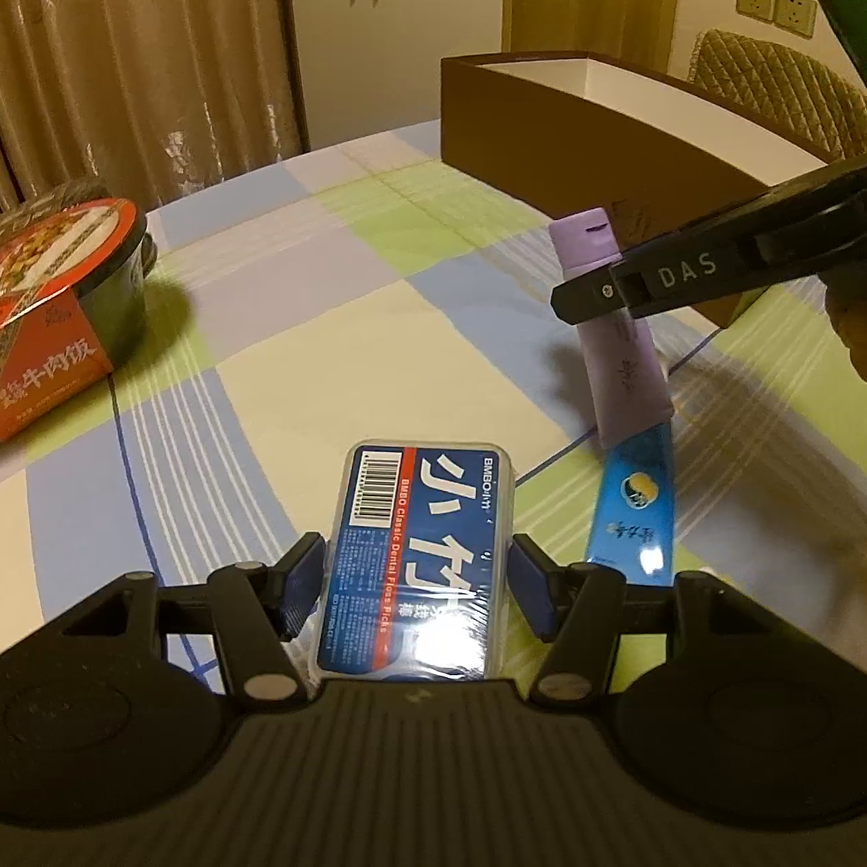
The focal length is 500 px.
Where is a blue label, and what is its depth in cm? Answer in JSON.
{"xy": [408, 607], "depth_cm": 13.2}
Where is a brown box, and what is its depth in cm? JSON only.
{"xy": [535, 124], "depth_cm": 35.9}
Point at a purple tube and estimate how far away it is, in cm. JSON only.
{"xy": [629, 385], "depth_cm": 20.8}
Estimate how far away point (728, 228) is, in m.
0.102
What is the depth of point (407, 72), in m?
0.799
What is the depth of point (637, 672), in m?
0.173
